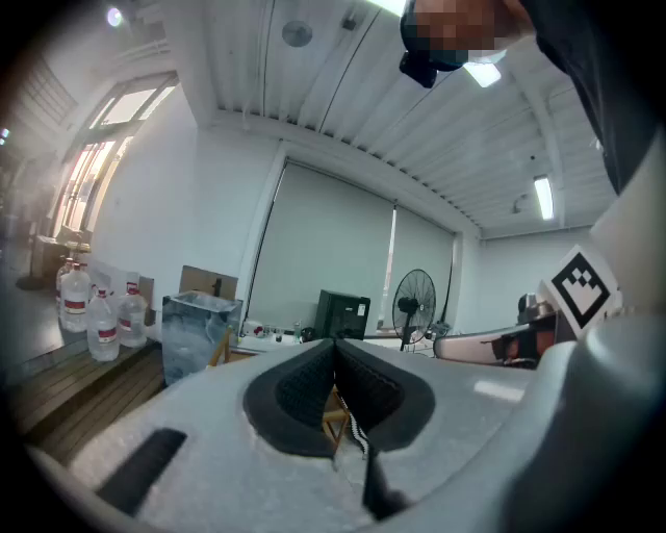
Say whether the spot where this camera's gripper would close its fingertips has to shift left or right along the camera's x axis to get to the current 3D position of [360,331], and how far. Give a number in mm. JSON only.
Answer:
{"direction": "right", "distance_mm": 243}

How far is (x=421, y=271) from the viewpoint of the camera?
1.554 metres

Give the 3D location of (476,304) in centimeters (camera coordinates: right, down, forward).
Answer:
(336.3, 99.3, 289.8)

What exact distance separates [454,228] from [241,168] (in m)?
3.944

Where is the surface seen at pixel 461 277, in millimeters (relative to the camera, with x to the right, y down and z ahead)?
(2642, 309, 2720)

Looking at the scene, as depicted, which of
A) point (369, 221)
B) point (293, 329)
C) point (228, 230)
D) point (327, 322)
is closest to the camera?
point (327, 322)

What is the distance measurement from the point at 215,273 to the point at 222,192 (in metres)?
0.877

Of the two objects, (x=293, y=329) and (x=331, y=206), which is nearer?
(x=293, y=329)

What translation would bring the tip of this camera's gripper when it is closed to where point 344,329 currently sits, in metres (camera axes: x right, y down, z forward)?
(0.095, 0.547, 1.232)

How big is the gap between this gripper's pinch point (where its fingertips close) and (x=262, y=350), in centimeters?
178.1

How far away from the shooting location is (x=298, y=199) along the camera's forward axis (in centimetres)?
191.1

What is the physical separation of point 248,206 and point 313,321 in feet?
5.011

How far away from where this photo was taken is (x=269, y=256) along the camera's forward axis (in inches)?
69.03

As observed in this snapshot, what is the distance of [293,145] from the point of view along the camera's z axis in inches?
67.47

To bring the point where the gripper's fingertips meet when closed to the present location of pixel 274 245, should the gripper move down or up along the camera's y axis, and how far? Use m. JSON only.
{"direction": "up", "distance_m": 0.258}

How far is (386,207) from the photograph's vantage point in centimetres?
238.0

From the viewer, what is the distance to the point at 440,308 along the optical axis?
274.1 cm

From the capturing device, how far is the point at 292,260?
1841 millimetres

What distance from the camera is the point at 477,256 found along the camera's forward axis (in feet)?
9.972

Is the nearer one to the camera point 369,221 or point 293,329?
point 293,329

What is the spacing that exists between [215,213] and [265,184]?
2.056 feet

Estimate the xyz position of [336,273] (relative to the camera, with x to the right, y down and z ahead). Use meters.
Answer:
(0.041, 0.138, 2.011)

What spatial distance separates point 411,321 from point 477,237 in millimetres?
3367

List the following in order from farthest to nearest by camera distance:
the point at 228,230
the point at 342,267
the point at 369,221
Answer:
the point at 369,221, the point at 342,267, the point at 228,230

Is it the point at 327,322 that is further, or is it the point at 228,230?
the point at 228,230

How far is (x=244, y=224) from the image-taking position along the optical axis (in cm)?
149.4

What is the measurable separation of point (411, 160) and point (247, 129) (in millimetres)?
2275
